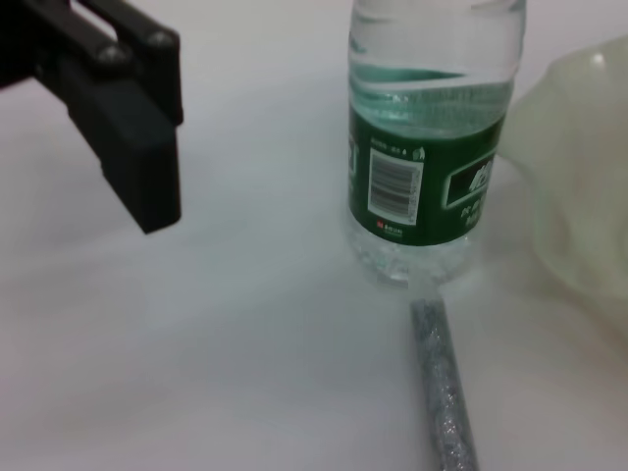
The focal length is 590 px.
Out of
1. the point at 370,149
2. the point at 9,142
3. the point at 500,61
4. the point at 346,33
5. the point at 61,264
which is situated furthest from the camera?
the point at 346,33

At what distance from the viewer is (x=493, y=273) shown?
26.9 cm

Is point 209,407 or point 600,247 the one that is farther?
point 600,247

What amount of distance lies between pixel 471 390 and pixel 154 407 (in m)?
0.121

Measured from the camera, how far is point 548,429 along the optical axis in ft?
0.713

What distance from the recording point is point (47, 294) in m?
0.268

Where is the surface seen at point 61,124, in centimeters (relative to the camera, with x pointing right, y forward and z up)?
(-15.5, 36.0, 6.8)

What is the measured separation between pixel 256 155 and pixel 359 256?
0.098 meters

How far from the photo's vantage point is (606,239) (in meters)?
0.278

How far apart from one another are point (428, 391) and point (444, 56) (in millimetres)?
121

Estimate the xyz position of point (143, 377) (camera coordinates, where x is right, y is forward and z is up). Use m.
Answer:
(-0.070, 0.237, -0.056)

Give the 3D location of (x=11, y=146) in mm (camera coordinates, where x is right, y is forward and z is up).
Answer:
(-178, 345, 52)

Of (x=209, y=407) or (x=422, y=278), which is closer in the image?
(x=209, y=407)

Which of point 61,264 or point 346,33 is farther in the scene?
point 346,33

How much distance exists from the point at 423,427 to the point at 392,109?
0.378 ft

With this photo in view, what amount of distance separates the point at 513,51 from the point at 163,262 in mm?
176

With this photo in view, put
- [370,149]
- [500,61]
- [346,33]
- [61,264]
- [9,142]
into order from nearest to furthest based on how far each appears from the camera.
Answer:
[500,61] → [370,149] → [61,264] → [9,142] → [346,33]

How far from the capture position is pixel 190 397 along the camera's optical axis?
0.230 meters

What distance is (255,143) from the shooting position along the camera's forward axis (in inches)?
13.47

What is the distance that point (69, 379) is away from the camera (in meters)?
0.237

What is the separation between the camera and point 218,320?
10.05 inches

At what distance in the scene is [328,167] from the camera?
1.067 feet

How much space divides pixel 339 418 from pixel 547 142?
152 mm
